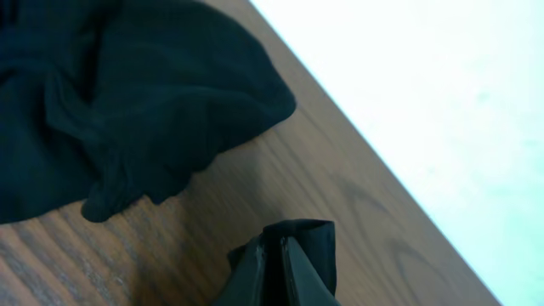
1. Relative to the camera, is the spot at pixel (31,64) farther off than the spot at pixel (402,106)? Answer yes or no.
no
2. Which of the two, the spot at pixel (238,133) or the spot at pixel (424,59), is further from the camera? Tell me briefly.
Probably the spot at pixel (424,59).
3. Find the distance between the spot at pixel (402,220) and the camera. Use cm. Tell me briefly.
Estimated at 34.4 cm.
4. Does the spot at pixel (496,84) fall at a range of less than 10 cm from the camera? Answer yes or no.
no
